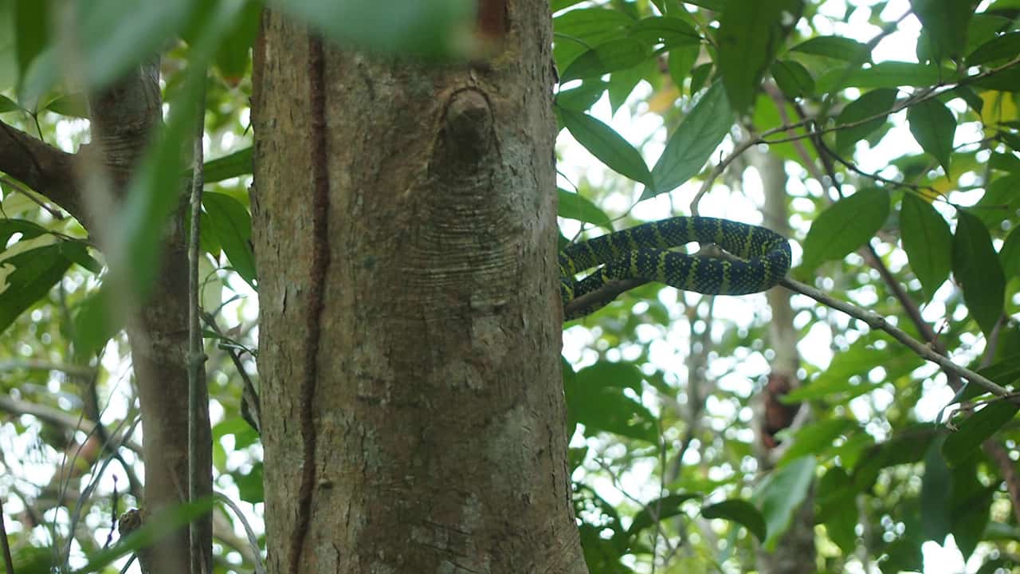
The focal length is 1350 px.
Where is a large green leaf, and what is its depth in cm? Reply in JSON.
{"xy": [978, 271], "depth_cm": 118.5}
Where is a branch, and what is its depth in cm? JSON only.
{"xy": [900, 337], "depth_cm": 109.5}
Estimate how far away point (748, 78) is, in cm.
63.8
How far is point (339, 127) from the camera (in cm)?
85.0
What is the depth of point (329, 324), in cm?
85.4
